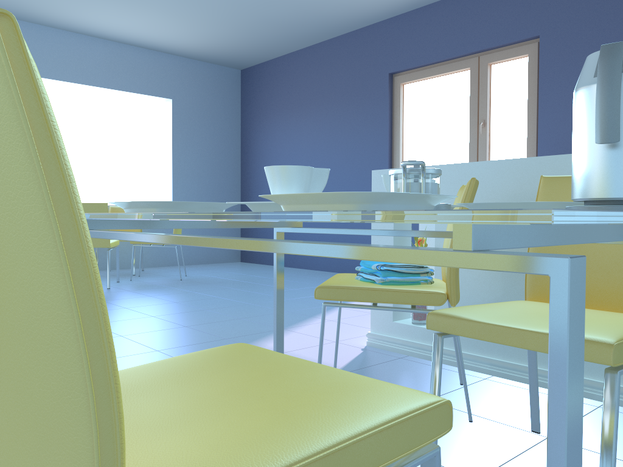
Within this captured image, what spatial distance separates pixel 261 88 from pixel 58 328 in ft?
21.7

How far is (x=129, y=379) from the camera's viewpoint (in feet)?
2.23

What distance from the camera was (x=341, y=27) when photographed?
541 centimetres

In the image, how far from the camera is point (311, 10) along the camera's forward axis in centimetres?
499

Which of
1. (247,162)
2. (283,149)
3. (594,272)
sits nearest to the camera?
(594,272)

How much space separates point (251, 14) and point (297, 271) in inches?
104

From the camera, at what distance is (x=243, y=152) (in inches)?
276

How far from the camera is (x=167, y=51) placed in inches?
245

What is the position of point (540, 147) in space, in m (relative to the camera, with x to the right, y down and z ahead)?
(1.74, -0.65, 4.09)

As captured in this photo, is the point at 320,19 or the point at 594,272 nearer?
the point at 594,272

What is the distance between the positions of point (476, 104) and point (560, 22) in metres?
0.86

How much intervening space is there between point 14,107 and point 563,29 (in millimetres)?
4399

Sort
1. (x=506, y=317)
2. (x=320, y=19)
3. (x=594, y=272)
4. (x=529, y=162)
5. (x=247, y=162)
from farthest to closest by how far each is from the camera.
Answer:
(x=247, y=162)
(x=320, y=19)
(x=529, y=162)
(x=594, y=272)
(x=506, y=317)

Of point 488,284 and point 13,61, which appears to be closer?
point 13,61

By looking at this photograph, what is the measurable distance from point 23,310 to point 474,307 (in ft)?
3.39

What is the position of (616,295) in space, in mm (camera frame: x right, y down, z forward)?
(706, 144, 1248)

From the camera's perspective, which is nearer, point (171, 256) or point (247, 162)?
point (171, 256)

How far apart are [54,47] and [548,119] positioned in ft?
15.5

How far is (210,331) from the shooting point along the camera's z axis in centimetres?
276

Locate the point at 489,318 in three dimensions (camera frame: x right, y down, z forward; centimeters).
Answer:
(36, 17, 110)

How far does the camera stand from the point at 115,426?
35cm

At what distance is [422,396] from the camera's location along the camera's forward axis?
23.9 inches

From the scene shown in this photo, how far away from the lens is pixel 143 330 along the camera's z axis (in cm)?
278
